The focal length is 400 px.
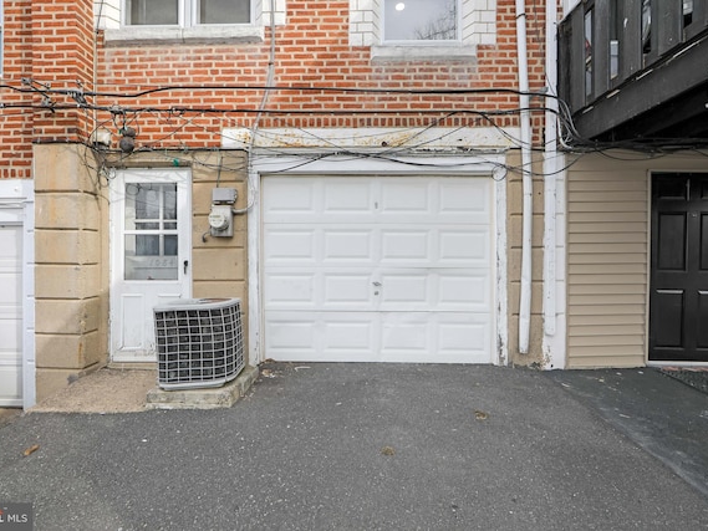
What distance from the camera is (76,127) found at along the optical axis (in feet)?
13.7

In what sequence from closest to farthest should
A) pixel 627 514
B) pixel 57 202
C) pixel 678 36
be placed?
pixel 627 514 → pixel 678 36 → pixel 57 202

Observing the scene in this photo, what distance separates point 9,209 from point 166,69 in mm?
2348

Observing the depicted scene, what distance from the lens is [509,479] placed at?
8.37 feet

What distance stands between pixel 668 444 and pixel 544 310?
1721 millimetres

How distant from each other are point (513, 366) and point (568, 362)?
62cm

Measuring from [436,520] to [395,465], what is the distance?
51 centimetres

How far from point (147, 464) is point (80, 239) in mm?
2686

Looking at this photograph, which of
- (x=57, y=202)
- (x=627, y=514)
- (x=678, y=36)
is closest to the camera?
(x=627, y=514)

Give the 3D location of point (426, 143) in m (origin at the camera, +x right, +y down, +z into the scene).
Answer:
(0.81, -1.38, 4.50)

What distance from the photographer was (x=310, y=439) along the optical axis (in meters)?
2.98

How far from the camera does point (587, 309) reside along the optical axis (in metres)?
4.55

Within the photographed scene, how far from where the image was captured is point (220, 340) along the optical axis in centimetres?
357

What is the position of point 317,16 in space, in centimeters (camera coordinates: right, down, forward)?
(-42, -285, 454)

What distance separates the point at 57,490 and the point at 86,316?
7.38 feet

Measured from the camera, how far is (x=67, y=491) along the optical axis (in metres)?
2.41

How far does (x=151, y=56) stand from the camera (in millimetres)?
4522

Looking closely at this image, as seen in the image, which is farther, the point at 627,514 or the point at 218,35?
the point at 218,35

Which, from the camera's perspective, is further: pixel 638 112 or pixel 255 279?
pixel 255 279

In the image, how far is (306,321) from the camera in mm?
4660

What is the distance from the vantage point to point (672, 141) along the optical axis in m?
4.31

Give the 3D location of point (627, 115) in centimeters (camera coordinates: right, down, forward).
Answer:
(238, -131, 351)
